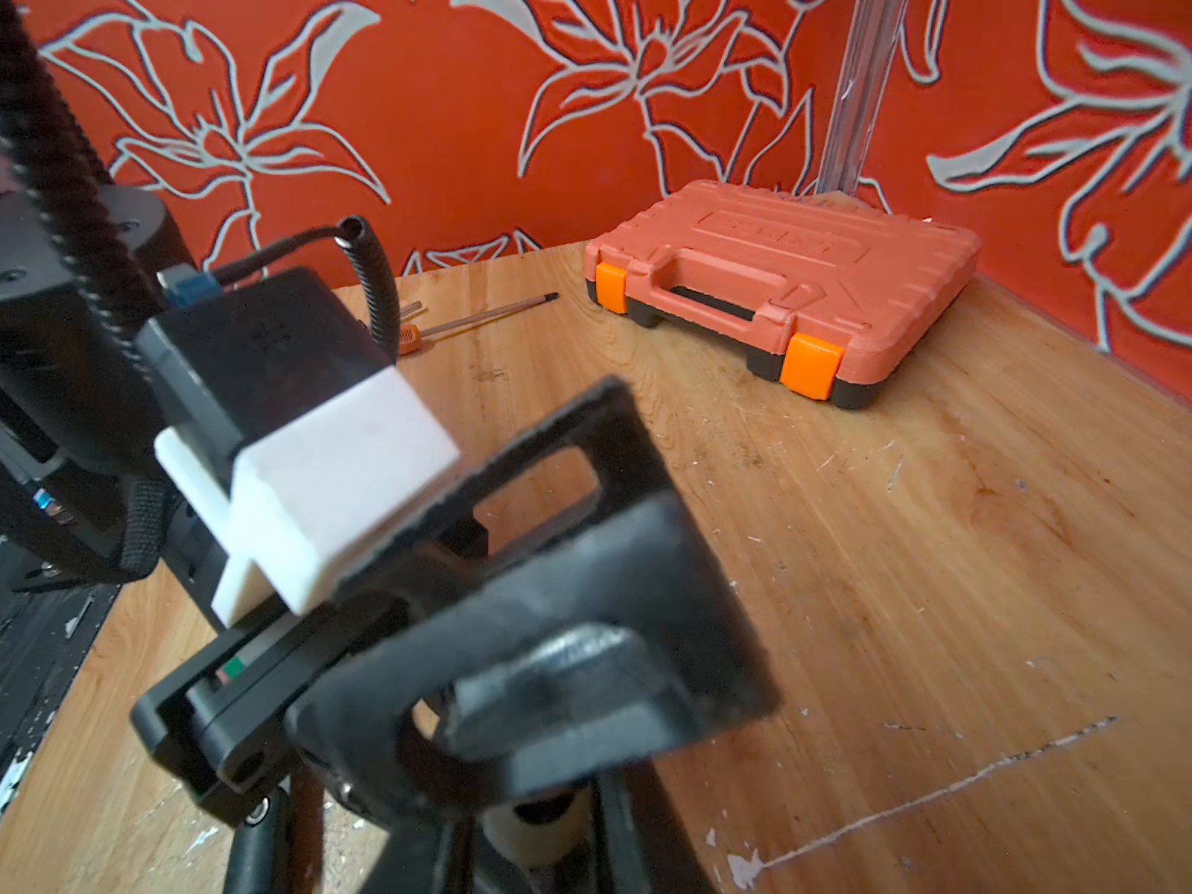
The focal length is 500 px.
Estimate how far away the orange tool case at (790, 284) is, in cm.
40.4
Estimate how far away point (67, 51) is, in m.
0.483
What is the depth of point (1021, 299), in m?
0.454
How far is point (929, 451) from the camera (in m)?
0.328
